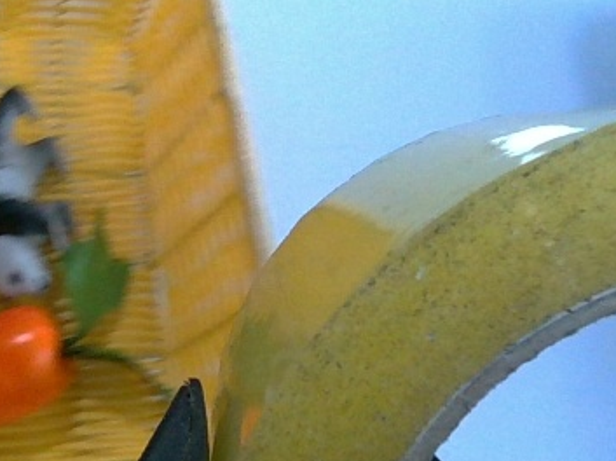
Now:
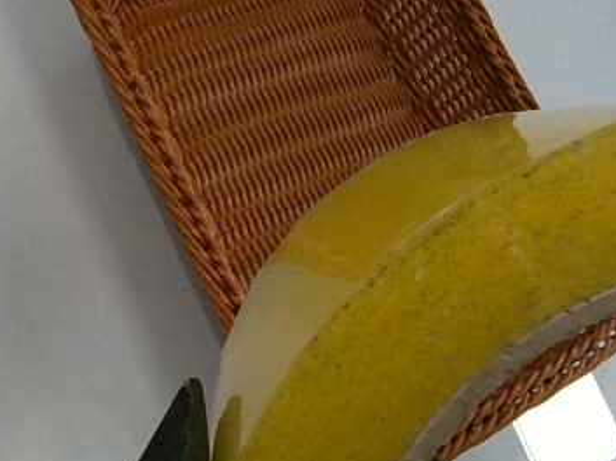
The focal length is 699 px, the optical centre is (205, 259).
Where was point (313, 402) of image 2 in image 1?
moved
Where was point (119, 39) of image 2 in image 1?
out of view
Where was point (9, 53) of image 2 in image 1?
hidden
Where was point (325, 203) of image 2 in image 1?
moved
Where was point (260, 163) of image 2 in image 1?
out of view
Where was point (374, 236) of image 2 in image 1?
moved
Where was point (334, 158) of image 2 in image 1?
out of view
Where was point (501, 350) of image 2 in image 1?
on the gripper
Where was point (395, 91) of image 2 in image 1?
out of view
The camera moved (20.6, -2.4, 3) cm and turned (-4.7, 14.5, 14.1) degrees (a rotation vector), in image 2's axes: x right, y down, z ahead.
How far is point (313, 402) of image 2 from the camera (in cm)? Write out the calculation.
Same point in image 1: it moved, so can't triangulate
Estimated depth ≈ 6.7 cm
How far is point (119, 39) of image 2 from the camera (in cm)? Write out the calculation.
Same point in image 1: out of view, so can't triangulate
Estimated depth ≈ 34.6 cm
